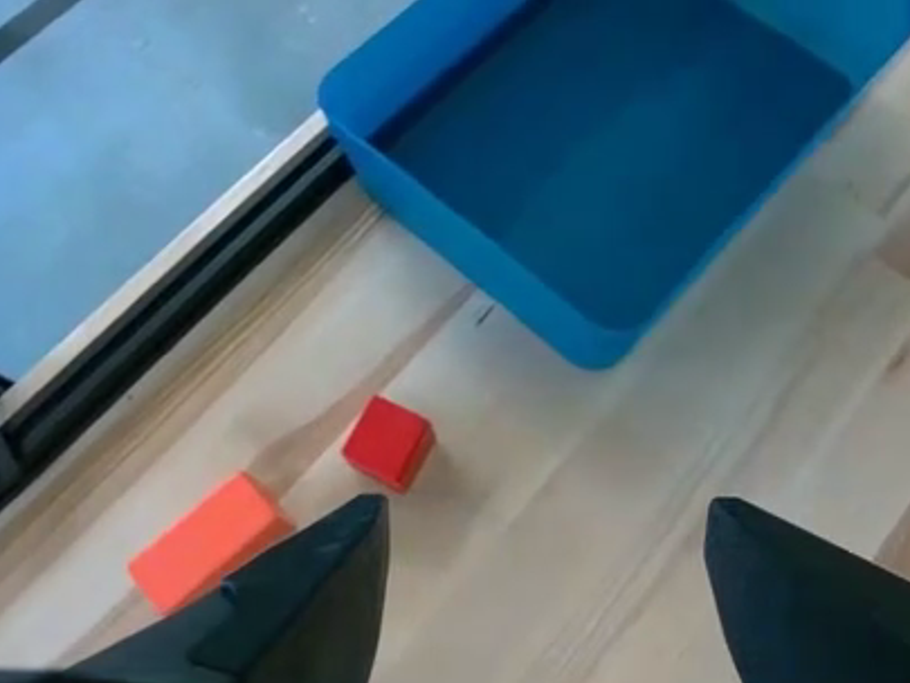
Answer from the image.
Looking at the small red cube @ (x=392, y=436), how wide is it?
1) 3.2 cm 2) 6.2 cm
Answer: 1)
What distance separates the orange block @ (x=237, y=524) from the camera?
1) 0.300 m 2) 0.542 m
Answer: 1)
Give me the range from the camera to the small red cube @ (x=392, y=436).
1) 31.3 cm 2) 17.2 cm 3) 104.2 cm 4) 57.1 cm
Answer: 1)
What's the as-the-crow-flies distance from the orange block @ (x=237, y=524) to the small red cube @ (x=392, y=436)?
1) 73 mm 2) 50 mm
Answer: 1)
